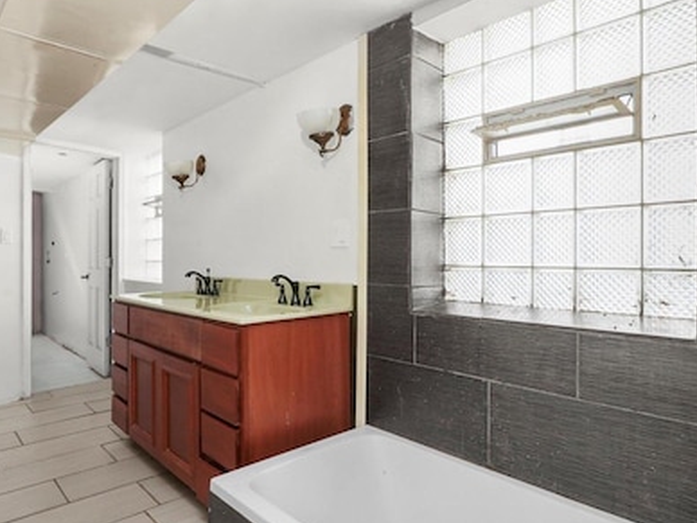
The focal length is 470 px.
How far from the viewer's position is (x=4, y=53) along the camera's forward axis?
2097 millimetres

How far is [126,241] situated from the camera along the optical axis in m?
4.36

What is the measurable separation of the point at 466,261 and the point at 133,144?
10.7ft

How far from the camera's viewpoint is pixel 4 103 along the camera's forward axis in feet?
8.97

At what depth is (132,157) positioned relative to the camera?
4.41m

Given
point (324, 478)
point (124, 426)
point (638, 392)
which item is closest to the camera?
point (638, 392)

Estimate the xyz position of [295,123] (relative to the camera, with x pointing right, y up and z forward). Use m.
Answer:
(-0.29, 0.76, 2.62)

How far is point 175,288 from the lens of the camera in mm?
3706

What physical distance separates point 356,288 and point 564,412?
1.06 metres

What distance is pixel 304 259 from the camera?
8.32 feet

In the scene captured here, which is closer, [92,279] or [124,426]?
[124,426]

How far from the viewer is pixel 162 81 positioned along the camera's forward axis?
277 cm

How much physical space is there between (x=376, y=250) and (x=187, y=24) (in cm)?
132

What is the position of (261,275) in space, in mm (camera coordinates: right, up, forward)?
(-520, -89, 2827)

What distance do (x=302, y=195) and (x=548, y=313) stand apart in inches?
54.5

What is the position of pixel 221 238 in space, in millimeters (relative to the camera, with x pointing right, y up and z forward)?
(-841, 152, 3152)

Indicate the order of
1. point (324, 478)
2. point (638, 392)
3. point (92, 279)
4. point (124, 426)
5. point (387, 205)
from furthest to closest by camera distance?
point (92, 279) → point (124, 426) → point (387, 205) → point (324, 478) → point (638, 392)

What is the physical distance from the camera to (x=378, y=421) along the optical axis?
2120 mm

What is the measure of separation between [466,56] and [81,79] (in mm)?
1898

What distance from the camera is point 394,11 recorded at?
2032mm

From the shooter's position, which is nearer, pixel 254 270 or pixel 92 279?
pixel 254 270

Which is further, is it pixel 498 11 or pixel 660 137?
pixel 498 11

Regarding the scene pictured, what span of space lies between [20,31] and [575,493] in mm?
2640
